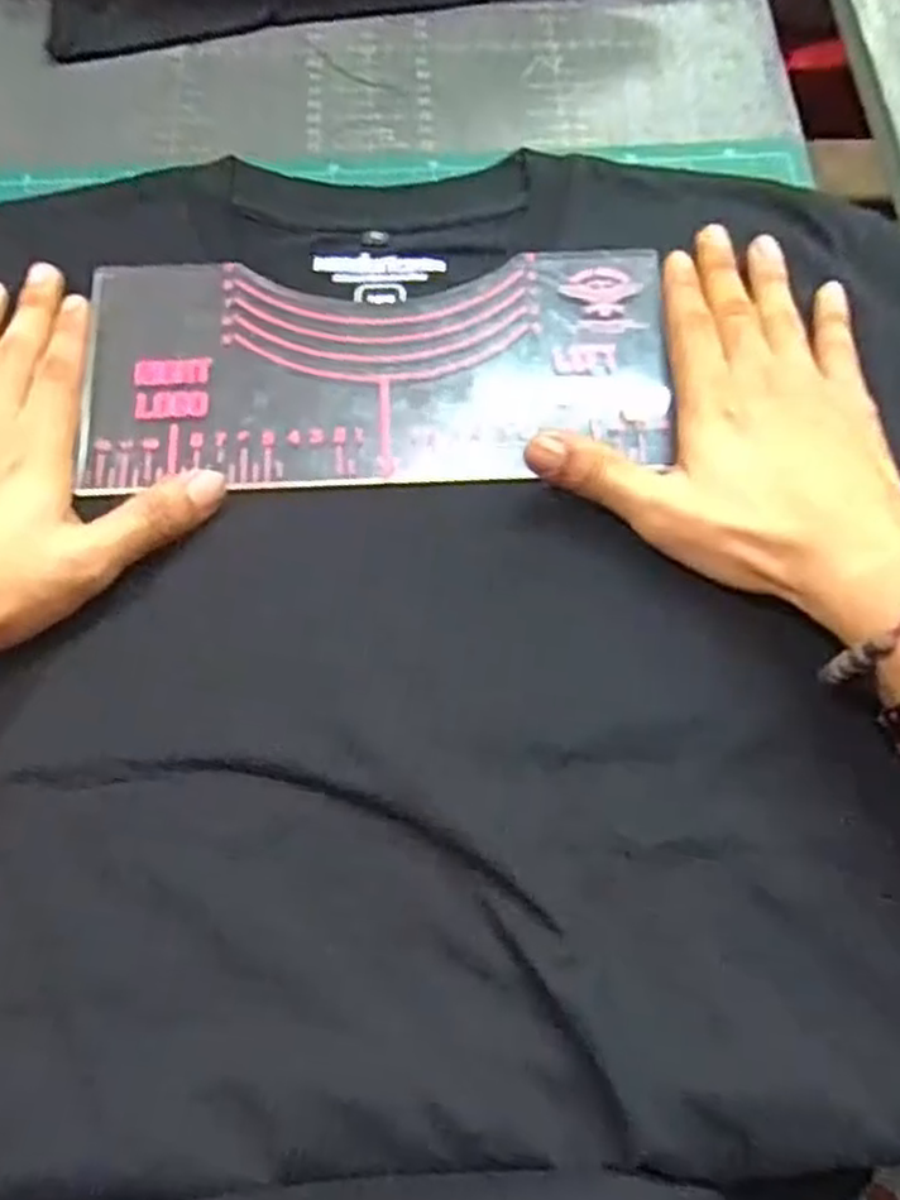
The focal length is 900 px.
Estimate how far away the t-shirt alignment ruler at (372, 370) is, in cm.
39.9
